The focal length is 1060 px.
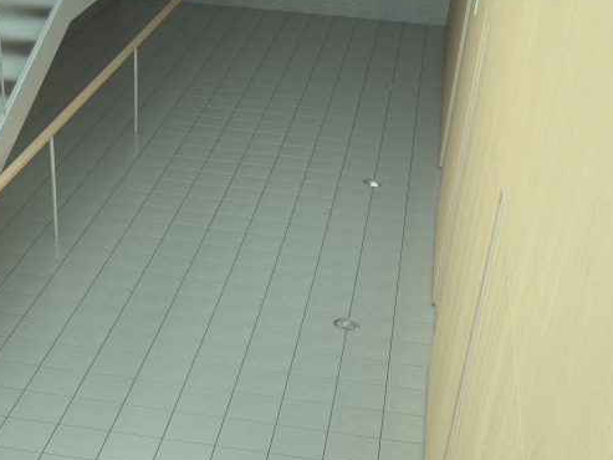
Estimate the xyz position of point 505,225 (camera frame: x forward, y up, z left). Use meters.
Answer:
(4.06, 0.00, -0.72)

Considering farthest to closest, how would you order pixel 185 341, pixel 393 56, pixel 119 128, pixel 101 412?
pixel 393 56, pixel 119 128, pixel 185 341, pixel 101 412

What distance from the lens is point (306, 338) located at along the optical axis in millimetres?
7533

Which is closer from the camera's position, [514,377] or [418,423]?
[514,377]

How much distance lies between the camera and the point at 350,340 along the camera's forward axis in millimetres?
7569

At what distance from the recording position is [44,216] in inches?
360

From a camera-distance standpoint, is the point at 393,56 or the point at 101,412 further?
the point at 393,56

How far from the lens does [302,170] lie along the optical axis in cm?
1064

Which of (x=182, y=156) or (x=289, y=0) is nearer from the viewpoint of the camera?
(x=182, y=156)

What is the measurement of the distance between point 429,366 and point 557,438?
16.3 ft

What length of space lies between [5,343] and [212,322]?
4.79 ft

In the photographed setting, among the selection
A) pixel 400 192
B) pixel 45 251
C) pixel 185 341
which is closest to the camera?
pixel 185 341

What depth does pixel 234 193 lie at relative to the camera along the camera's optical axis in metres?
9.97

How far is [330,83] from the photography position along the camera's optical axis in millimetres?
13386

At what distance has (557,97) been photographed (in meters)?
3.29

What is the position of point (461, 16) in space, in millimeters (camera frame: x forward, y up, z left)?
(11200, 1909, -1448)

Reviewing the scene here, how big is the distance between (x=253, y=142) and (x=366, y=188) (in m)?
1.52

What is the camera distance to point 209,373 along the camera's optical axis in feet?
22.9

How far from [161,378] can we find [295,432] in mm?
1025

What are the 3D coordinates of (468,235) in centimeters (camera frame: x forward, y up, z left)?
(575, -5, -83)

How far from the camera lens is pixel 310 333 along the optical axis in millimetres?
7607

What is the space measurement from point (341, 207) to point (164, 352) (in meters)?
3.12

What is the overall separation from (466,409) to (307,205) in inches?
213
